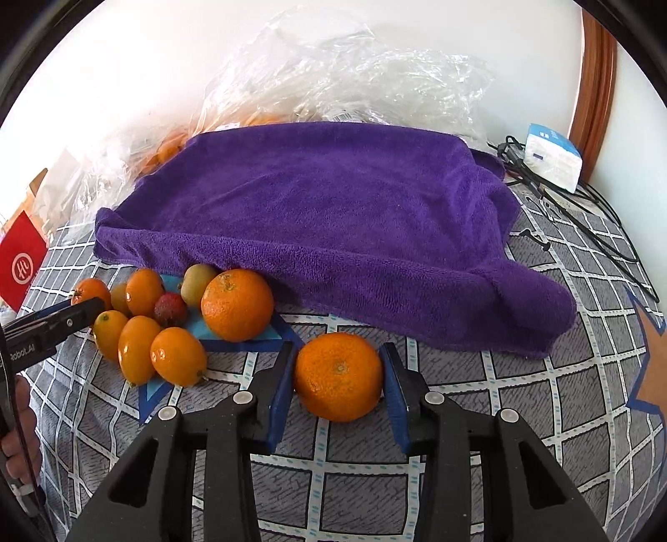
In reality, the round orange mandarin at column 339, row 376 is 0.034 m wide.
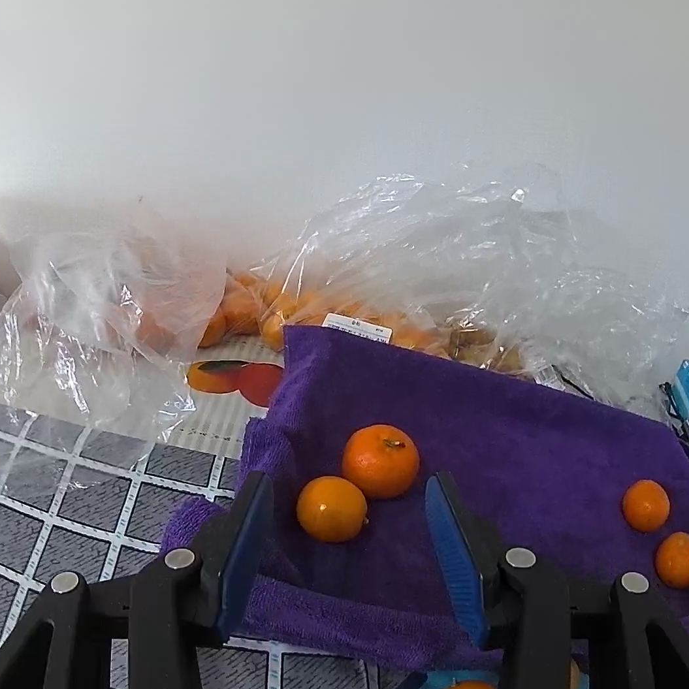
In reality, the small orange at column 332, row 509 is 0.034 m wide.
